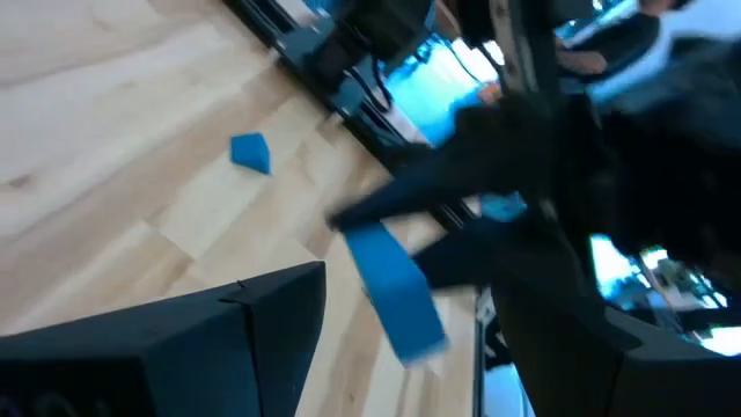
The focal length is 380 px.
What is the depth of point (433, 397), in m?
0.37
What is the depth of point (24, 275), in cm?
19.8
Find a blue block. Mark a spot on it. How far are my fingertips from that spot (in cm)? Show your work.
Where the fingertips would meet: at (408, 278), depth ≈ 11.0 cm
Blue block: at (400, 294), depth ≈ 10.2 cm
Forward = object depth - fingertip depth = 10.2 - 11.0 = -0.8 cm
Right of the fingertips ≈ -0.3 cm
Down from the fingertips ≈ 0.3 cm
Distance = √(forward² + right² + down²) = √((-0.8)² + (-0.3)² + 0.3²) = 0.9 cm
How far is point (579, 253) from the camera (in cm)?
15.2
